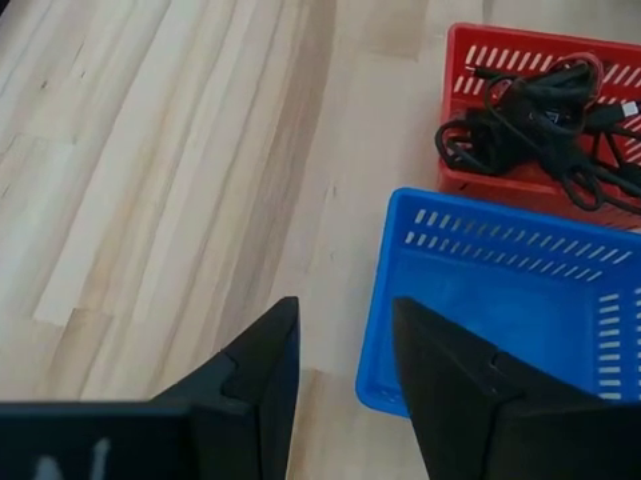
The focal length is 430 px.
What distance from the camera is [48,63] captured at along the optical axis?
331mm

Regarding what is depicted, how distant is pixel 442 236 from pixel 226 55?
0.719ft

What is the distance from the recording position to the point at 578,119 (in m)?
0.212

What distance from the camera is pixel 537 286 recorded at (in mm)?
273

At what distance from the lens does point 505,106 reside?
0.235m

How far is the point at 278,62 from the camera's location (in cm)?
33.6

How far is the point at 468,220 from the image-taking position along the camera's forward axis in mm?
239

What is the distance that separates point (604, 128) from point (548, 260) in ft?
0.273

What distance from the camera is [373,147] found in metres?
0.310

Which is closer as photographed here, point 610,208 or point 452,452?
point 452,452

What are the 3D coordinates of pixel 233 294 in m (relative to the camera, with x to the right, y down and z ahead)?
(-0.055, 0.034, 0.270)

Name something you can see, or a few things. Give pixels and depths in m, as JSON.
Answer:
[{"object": "blue slotted plastic basket", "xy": [600, 300], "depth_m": 0.262}]

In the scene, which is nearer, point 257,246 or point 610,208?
point 610,208

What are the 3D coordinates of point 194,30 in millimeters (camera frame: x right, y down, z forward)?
(-102, -170, 346)

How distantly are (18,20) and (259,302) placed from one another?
1.026ft

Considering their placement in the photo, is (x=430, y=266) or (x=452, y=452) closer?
(x=452, y=452)

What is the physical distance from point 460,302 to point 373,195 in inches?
3.53

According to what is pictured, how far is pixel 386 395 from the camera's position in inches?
8.10
